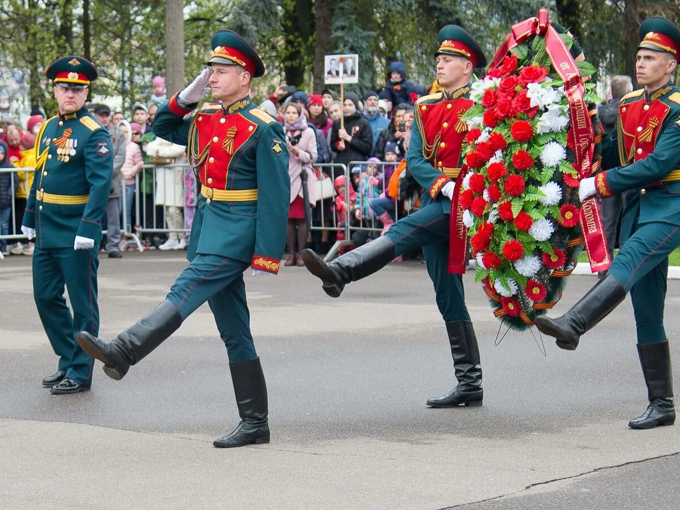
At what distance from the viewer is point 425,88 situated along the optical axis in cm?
3203

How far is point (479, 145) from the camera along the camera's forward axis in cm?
942

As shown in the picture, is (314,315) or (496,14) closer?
(314,315)

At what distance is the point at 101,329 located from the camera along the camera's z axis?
13839 millimetres

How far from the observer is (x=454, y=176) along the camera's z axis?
9.83 meters

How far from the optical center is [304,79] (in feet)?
127

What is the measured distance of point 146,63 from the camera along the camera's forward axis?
40530 millimetres

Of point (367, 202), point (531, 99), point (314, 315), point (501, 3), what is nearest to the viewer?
point (531, 99)

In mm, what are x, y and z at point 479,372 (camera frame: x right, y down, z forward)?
(843, 716, 10080)

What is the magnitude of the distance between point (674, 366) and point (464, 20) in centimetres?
2117

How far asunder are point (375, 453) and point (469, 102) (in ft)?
8.01

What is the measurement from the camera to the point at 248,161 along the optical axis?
8.92 meters

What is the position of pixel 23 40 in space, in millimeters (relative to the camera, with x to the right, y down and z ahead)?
(-7399, -5023, 38210)

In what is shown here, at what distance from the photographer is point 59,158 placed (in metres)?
11.1

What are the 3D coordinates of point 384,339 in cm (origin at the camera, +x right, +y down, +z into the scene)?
(36, 69, 1345)

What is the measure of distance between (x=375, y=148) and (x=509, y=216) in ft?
45.9

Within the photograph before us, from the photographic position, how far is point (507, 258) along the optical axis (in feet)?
30.5

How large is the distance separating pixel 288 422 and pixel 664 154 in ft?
8.48

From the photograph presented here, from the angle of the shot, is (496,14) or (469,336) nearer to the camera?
(469,336)

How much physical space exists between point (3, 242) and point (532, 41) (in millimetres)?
15525

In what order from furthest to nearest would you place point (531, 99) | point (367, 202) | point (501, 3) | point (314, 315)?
point (501, 3)
point (367, 202)
point (314, 315)
point (531, 99)

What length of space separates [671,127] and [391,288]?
9.06 metres

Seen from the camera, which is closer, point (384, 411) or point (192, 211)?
point (384, 411)
